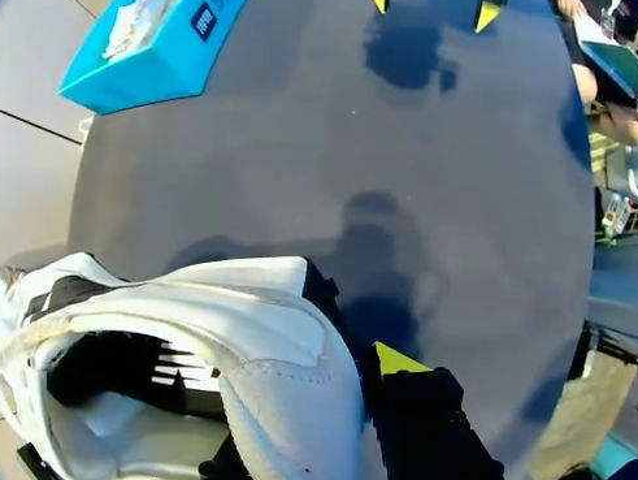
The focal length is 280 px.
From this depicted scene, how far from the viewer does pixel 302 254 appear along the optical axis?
0.331m

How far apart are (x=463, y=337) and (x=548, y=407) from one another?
24.2cm

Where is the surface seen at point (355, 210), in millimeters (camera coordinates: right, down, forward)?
(43, -35, 323)

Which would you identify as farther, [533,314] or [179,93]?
[179,93]

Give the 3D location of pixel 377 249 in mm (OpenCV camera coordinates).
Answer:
(68, 11, 317)

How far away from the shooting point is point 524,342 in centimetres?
28.1

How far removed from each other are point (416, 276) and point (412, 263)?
0.65 inches

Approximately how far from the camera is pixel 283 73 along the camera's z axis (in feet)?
1.131

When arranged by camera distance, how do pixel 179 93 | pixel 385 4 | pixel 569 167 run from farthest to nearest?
pixel 179 93
pixel 569 167
pixel 385 4

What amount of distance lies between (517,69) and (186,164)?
0.537 m

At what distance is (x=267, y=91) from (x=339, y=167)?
16.0 cm

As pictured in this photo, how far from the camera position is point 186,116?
14.45 inches

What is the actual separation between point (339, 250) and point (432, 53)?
31.9 centimetres

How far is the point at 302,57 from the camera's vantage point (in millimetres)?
342

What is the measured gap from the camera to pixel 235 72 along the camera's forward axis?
0.357 m

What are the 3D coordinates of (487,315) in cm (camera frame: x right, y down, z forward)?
(21.2, 9.8, 29.3)

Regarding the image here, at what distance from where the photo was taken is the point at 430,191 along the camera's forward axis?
31.0 cm

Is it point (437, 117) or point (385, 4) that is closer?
point (385, 4)

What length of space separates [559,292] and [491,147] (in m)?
0.231

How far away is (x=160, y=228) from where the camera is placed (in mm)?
365

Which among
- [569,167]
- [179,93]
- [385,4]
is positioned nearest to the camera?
[385,4]

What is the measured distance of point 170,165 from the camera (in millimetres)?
366

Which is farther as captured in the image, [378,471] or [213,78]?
[213,78]
